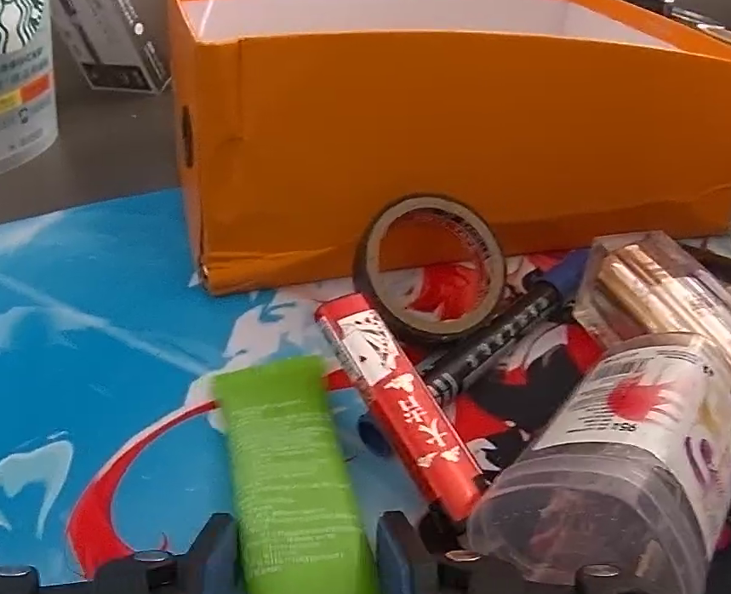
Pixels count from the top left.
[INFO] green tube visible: Y
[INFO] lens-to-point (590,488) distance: 13 centimeters
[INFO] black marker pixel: (489,341)
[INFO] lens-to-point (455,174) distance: 25 centimeters
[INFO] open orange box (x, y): (448,128)
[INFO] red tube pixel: (401,396)
